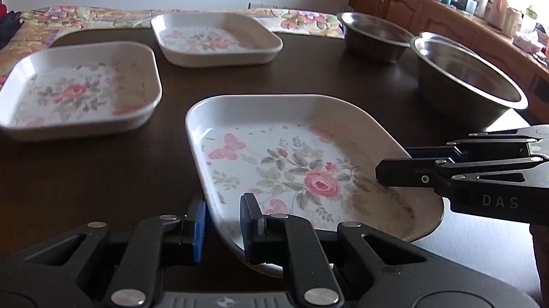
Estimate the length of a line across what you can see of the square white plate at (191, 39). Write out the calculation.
Actual span ≈ 15.0 cm
Edge pixels: (157, 40), (279, 38)
Span in the image = √((279 - 157)² + (40 - 38)²) = 122 px
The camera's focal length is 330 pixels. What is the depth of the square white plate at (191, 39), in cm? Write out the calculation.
Distance from the camera = focal length · actual span / span in the image = 330 · 15.0 / 122 = 40.6 cm
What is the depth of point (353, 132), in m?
0.230
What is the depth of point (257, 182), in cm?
18.9
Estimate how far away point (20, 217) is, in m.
0.173
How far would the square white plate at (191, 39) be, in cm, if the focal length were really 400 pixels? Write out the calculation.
Distance from the camera = focal length · actual span / span in the image = 400 · 15.0 / 122 = 49.2 cm
